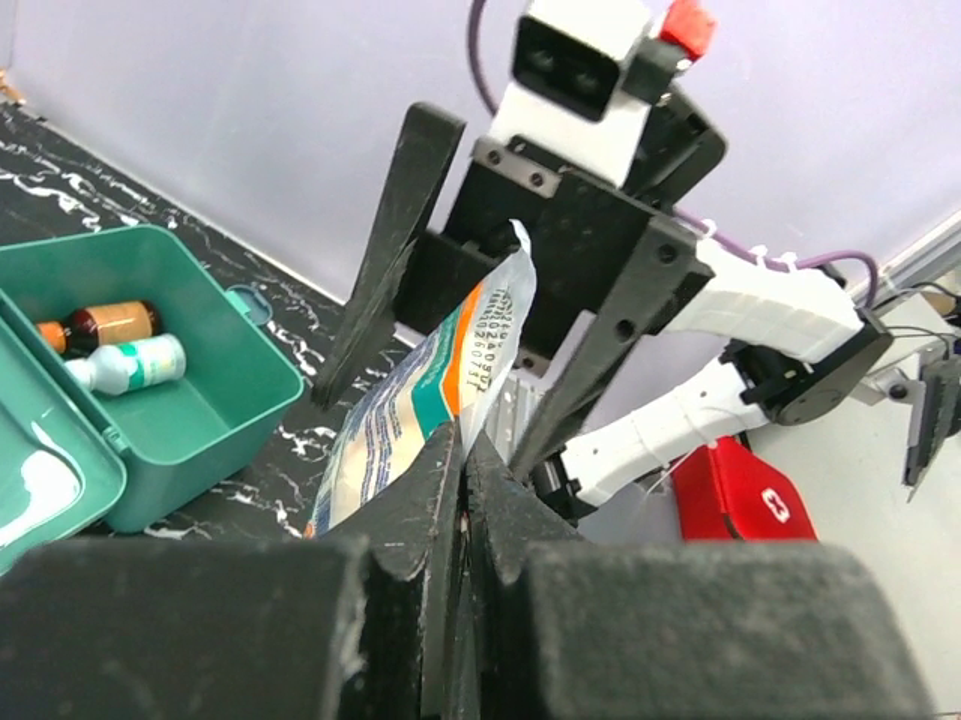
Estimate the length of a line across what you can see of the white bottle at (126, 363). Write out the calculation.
Physical size ≈ 4.2 cm
Edge pixels: (121, 344), (133, 389)
Size in the image = sqrt((133 - 121)^2 + (389 - 344)^2) = 47 px
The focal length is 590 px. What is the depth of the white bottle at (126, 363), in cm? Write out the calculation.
Distance = focal length * physical size / size in the image = 590 * 4.2 / 47 = 52.7 cm
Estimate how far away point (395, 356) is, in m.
0.805
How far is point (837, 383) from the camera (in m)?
0.483
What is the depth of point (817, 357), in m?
0.473
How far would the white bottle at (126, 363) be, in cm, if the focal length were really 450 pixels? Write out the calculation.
Distance = focal length * physical size / size in the image = 450 * 4.2 / 47 = 40.2 cm
